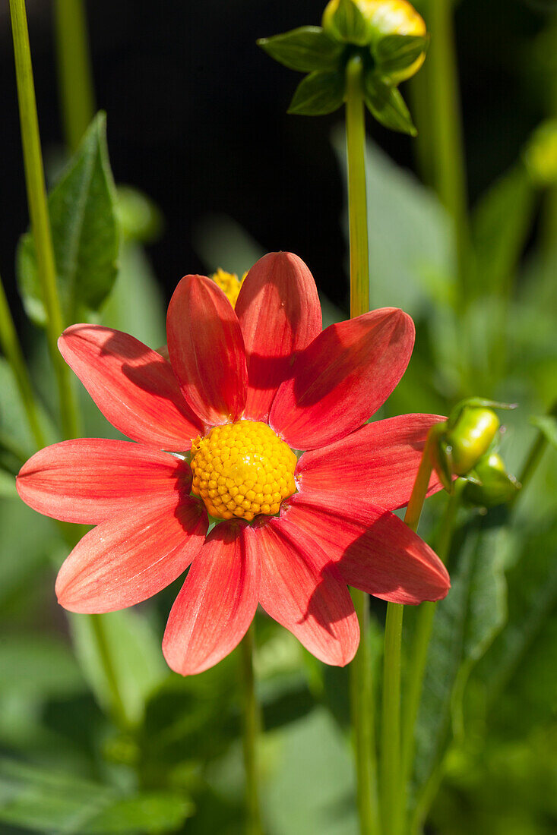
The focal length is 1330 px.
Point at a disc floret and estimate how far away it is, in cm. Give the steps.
Position in the image: (242, 470)
Edges: (191, 464), (293, 476)
Apparent size = sqrt((293 - 191)^2 + (476 - 464)^2) = 103 px
Actual size ≈ 1.9 cm
Depth = focal length * actual size / apparent size = 1330 * 1.9 / 103 = 24.5 cm
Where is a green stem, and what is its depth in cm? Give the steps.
Position in the image: (423, 644)
Edges: (400, 804), (460, 478)
Apparent size = sqrt((460 - 400)^2 + (804 - 478)^2) = 331 px
Actual size ≈ 6.2 cm
Depth = focal length * actual size / apparent size = 1330 * 6.2 / 331 = 24.9 cm
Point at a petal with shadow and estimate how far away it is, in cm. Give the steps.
Position in the image: (274, 324)
Edges: (259, 419), (288, 252)
Apparent size = sqrt((288 - 259)^2 + (419 - 252)^2) = 169 px
Actual size ≈ 3.1 cm
Depth = focal length * actual size / apparent size = 1330 * 3.1 / 169 = 24.4 cm
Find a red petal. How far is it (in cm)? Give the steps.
Position in the image: (98, 478)
Edges: (16, 485), (190, 472)
Apparent size = sqrt((190 - 16)^2 + (485 - 472)^2) = 174 px
Actual size ≈ 3.1 cm
Depth = focal length * actual size / apparent size = 1330 * 3.1 / 174 = 23.7 cm
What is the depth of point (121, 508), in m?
0.237
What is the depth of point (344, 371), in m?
0.243
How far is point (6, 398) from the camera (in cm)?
31.1
